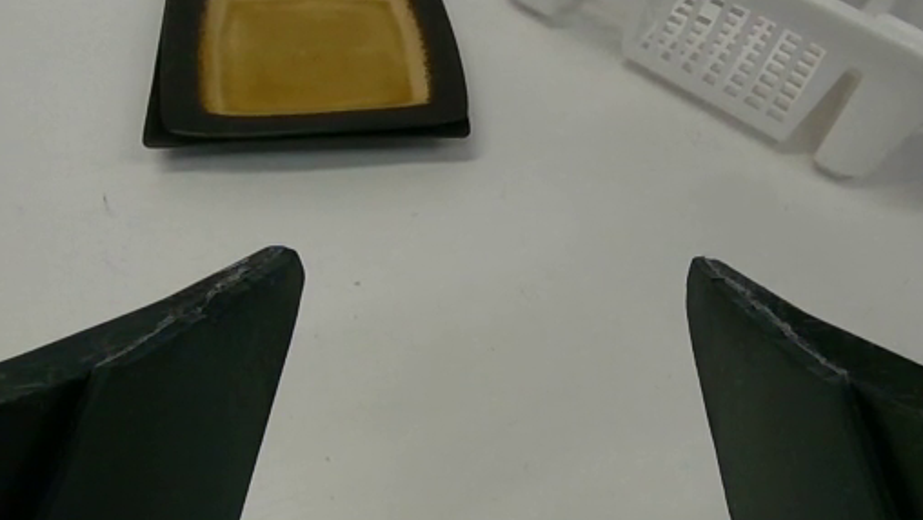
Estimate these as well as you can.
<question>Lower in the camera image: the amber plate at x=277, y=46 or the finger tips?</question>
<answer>The finger tips are lower in the camera image.</answer>
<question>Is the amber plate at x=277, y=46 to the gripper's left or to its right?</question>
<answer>Left, as far as I can tell.</answer>
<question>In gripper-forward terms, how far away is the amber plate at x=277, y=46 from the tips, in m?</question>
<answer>Around 0.325 m to go.</answer>
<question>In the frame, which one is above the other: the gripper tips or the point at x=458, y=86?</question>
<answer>In the frame, the point at x=458, y=86 is above the gripper tips.</answer>
